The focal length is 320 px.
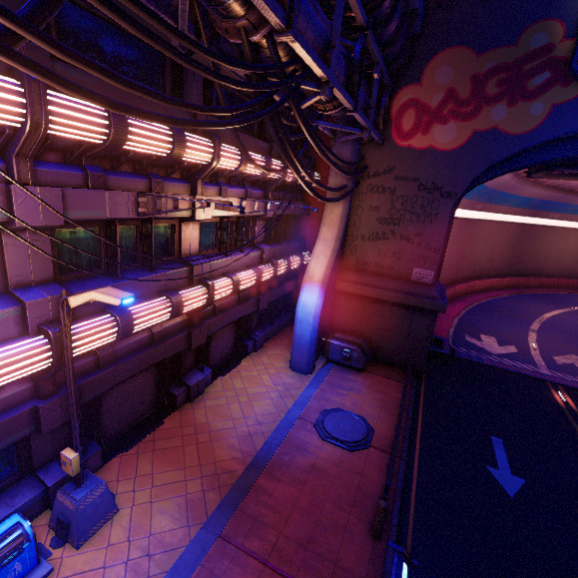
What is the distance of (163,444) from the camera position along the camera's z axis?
33.3 feet

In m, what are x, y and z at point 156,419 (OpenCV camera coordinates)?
(-4.66, 4.57, 11.12)

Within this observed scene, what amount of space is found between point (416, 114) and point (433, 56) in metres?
2.25

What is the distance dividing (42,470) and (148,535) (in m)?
3.10

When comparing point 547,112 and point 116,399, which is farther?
point 547,112

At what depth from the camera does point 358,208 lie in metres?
16.3

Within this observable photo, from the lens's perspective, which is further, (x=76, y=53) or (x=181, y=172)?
(x=181, y=172)

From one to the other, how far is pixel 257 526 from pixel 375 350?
10.8 meters

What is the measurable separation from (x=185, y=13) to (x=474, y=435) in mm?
15392

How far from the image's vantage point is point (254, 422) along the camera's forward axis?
1161 cm

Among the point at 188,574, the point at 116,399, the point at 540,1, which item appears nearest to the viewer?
the point at 188,574

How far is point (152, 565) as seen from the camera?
6968 millimetres

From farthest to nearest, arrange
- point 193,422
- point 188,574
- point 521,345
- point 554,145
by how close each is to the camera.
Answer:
point 521,345 > point 554,145 > point 193,422 > point 188,574

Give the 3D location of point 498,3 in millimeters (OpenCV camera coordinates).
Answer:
(8106, -11075, 12455)

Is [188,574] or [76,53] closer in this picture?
[76,53]

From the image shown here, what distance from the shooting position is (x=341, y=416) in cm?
1234

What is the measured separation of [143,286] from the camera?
9057 mm

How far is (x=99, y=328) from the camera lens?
293 inches

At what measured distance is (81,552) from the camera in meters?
7.03

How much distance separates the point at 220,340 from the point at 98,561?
851cm

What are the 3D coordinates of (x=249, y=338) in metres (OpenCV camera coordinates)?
(-2.07, 2.55, 16.35)

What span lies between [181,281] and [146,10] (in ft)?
25.3

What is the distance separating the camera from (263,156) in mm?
12703
